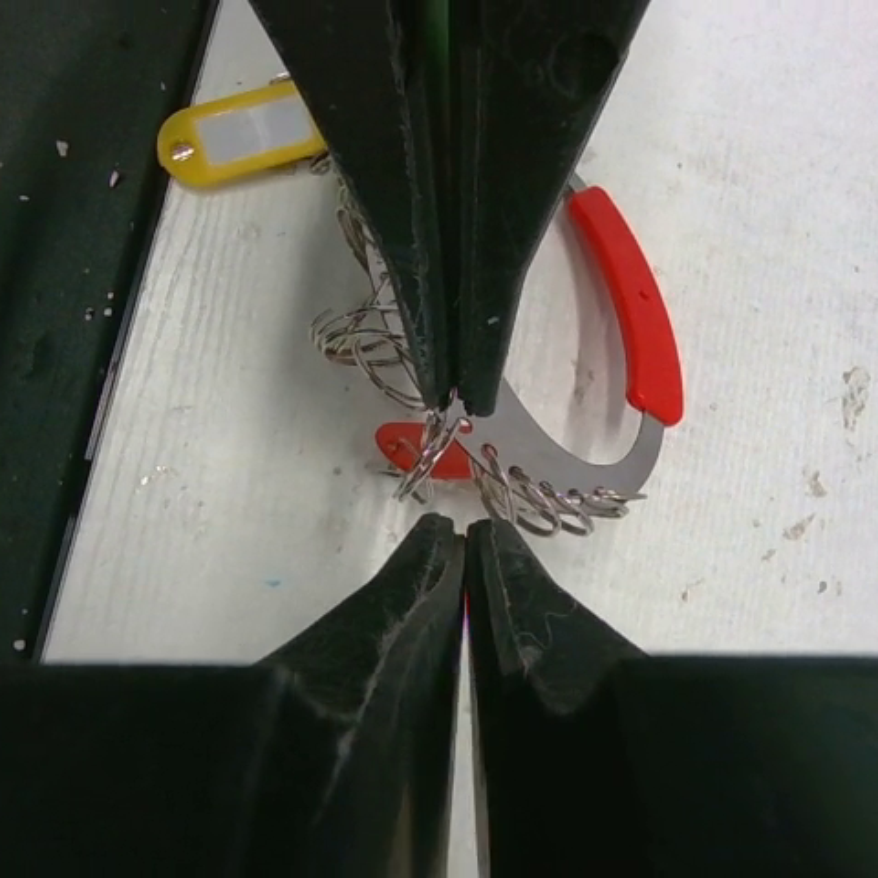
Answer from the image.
Q: Turn the picture a quarter turn clockwise: would the yellow key located at (240, 136) be above or below the red plastic segment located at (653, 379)?
A: above
Q: If this photo were flipped vertically, would the yellow key located at (240, 136) appear on the right or left side of the gripper?
A: left
Q: Which of the red plastic segment or the yellow key located at (240, 136) has the larger y coordinate if y increases downward in the image?
A: the red plastic segment
Q: If this photo were rotated 180 degrees, which side would the red plastic segment be on, left or right?
A: left
